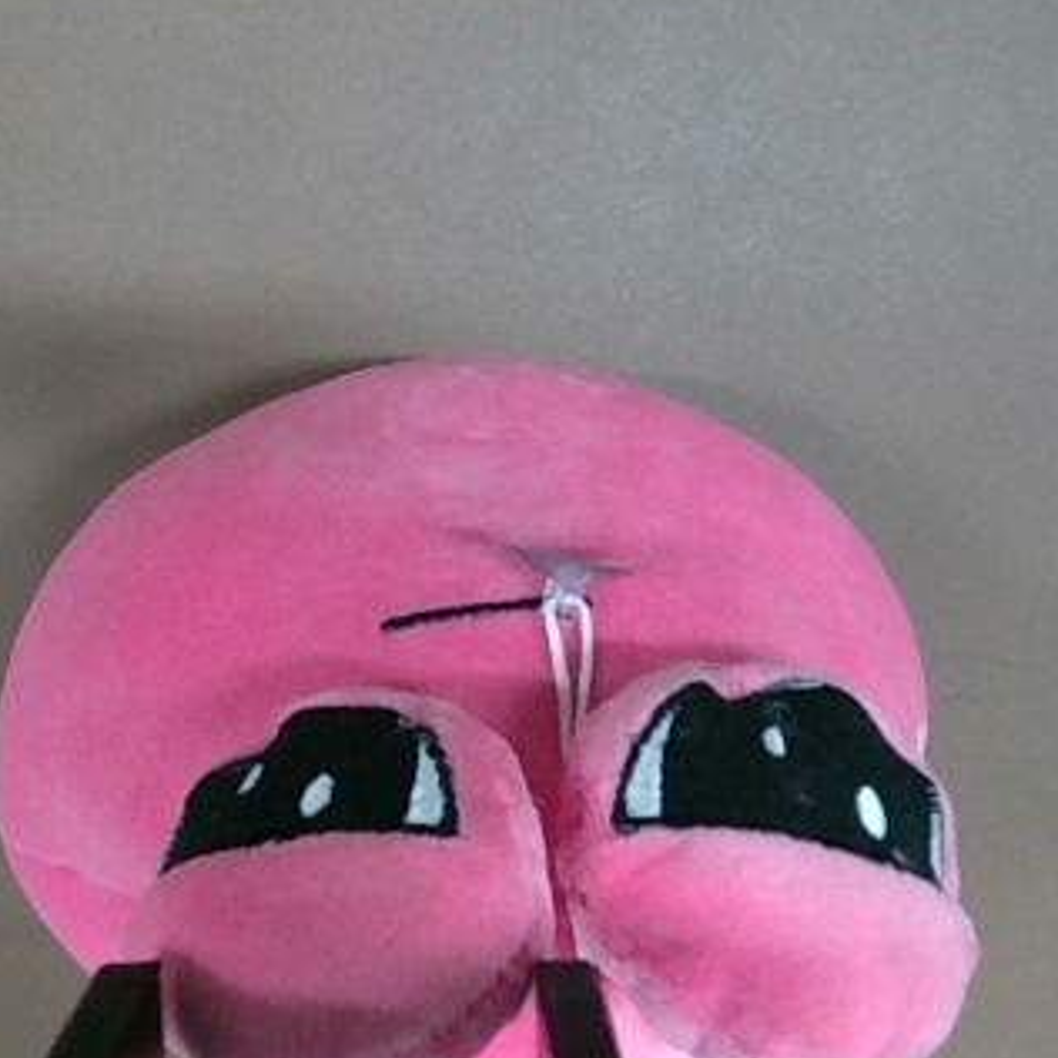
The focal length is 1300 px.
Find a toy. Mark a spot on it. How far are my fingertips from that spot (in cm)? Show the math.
Where the fingertips would meet: pixel (347, 1026), depth ≈ 16.4 cm
Toy: pixel (460, 674), depth ≈ 19.9 cm
Forward = object depth - fingertip depth = 19.9 - 16.4 = 3.5 cm
Right of the fingertips ≈ 1.5 cm
Down from the fingertips ≈ -4.1 cm
Total distance = √(forward² + right² + down²) = √(3.5² + 1.5² + (-4.1)²) = 5.6 cm
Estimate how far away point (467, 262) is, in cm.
30.6
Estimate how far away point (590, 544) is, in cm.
21.4
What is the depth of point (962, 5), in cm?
29.6
